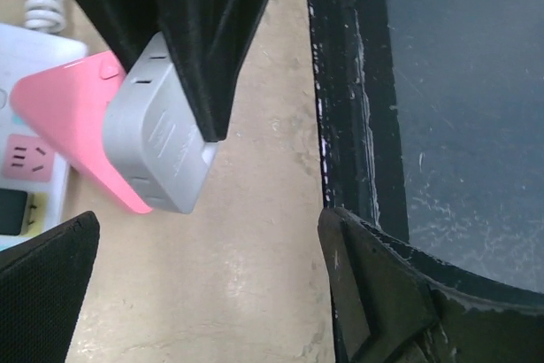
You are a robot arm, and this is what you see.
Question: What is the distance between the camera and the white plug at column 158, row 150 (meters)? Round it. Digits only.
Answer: 0.13

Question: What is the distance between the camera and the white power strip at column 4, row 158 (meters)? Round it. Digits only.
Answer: 0.28

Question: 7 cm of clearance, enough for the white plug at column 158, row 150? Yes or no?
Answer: yes

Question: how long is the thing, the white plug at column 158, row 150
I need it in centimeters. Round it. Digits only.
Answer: 6

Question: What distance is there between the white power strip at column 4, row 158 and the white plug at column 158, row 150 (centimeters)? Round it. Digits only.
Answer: 21

